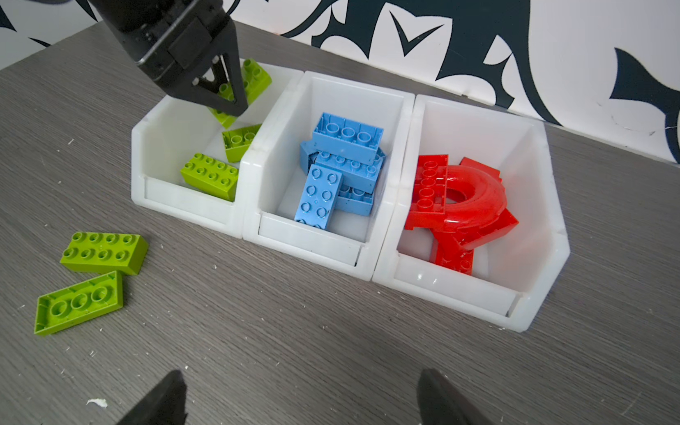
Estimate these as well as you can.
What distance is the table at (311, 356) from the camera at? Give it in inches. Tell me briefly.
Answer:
8.7 inches.
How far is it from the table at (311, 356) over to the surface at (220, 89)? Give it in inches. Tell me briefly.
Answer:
About 9.5 inches.
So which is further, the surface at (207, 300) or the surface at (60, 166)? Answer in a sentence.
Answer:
The surface at (60, 166) is the more distant one.
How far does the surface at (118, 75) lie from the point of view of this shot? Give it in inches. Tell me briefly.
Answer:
Depth: 16.1 inches.
